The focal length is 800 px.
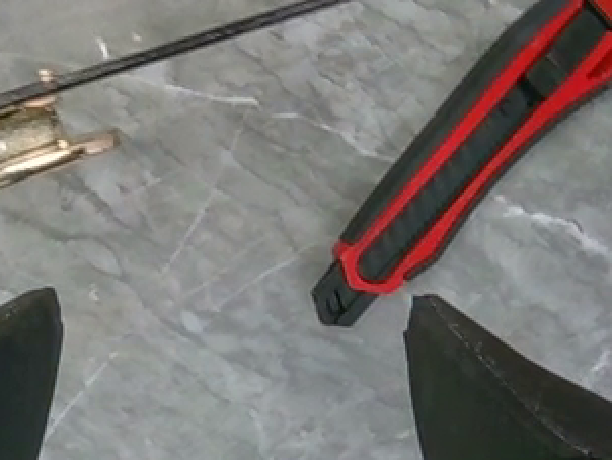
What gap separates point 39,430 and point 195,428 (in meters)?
0.16

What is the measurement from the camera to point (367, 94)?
0.28 metres

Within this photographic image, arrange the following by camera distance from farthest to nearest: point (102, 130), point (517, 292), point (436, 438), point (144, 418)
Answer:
point (517, 292) > point (144, 418) > point (102, 130) > point (436, 438)

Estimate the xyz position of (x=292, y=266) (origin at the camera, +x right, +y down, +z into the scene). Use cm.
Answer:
(-0.5, 1.3, 29.1)

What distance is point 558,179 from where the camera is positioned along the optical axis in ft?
1.01

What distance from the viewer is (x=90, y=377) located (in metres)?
0.28

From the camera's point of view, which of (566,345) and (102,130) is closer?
(102,130)

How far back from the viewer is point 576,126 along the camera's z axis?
1.003ft

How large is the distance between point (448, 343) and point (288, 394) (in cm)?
18.9

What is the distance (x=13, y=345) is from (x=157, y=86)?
0.533 feet

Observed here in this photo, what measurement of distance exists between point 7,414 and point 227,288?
0.17m

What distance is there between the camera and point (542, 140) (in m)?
0.30

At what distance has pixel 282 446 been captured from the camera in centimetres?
30.3

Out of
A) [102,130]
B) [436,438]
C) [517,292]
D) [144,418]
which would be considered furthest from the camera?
[517,292]

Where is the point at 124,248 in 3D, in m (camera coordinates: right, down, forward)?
(-0.063, 0.006, 0.275)

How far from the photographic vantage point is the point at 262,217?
28.5 cm

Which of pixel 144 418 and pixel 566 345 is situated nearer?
pixel 144 418

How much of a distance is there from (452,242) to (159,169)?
0.11m

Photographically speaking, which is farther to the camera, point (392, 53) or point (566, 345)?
point (566, 345)

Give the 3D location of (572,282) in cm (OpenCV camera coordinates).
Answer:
(10.3, 2.0, 31.8)

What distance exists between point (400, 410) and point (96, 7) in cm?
18.5

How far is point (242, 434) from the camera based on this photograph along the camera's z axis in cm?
29.8

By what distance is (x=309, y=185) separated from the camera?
0.29m
